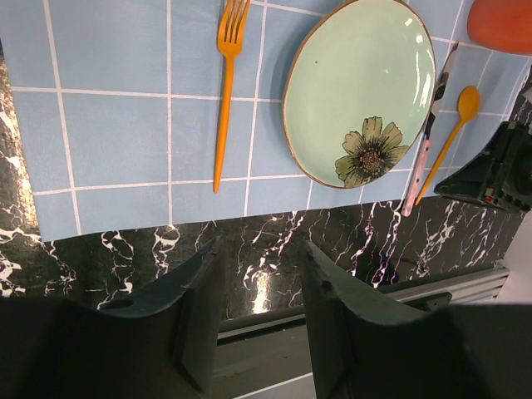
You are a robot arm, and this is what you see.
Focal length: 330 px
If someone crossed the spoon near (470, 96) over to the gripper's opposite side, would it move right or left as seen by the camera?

left

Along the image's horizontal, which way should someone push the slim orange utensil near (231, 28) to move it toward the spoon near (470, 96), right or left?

right

